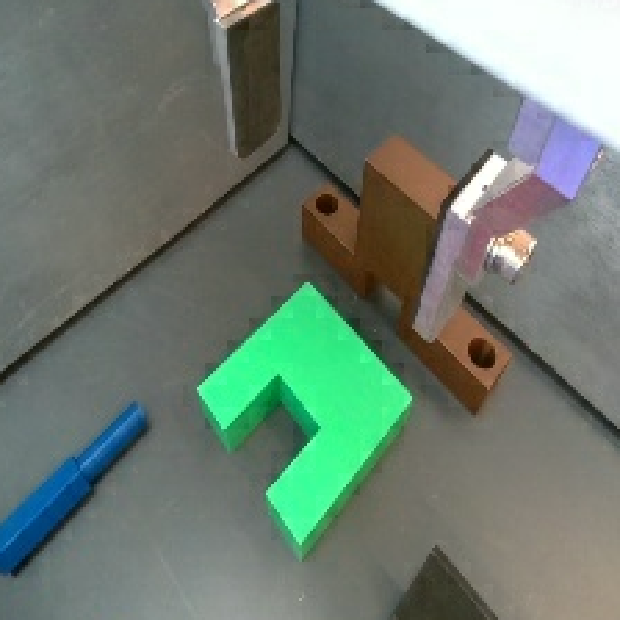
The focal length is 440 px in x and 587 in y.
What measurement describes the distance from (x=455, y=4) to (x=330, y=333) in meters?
0.239

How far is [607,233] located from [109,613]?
36.8cm

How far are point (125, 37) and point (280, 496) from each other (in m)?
0.284

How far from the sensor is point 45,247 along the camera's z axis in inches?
12.46

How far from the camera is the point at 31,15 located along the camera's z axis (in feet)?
0.961

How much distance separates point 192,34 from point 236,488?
28.1 centimetres

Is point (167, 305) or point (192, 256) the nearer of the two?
point (167, 305)

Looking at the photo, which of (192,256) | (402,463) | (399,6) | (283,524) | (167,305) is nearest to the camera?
(399,6)

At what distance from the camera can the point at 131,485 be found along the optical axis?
28.2 cm

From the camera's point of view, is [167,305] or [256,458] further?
[167,305]

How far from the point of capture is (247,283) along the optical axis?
356 mm

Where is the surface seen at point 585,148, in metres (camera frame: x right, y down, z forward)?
(0.056, -0.025, 0.087)

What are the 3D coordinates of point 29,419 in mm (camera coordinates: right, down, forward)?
(-197, 58, 302)

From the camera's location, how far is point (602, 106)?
0.198 feet

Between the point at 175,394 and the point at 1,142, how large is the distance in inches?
6.95

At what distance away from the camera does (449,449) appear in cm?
29.6

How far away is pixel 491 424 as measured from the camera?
0.999 ft

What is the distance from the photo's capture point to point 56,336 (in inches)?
13.06

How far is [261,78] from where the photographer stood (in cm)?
16.4

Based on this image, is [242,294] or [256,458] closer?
[256,458]

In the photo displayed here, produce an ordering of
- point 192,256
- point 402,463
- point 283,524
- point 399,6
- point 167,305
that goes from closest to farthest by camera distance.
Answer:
point 399,6 < point 283,524 < point 402,463 < point 167,305 < point 192,256

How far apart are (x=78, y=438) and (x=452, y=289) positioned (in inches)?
10.67

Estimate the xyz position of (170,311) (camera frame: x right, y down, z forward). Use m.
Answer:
(-0.111, 0.001, 0.344)
